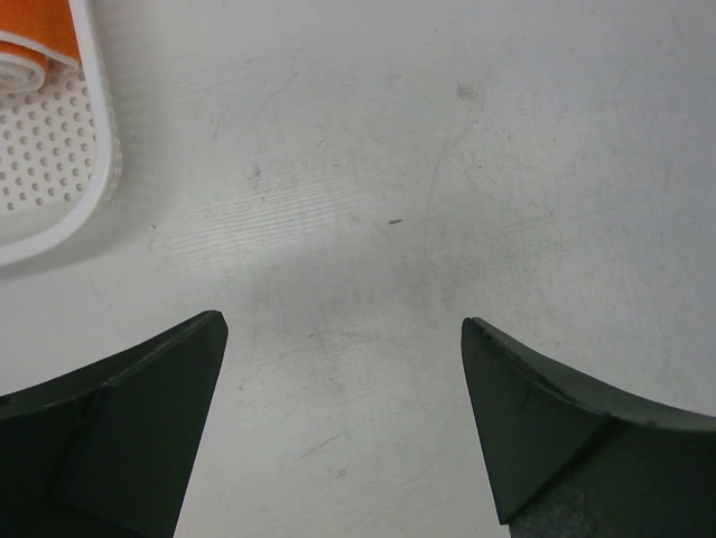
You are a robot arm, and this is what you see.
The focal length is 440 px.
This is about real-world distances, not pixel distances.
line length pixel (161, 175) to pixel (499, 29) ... 12 inches.
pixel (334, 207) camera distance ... 15 inches.
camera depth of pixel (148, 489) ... 4 inches.
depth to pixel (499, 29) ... 15 inches.
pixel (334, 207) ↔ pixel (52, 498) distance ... 13 inches.
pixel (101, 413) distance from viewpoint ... 3 inches.
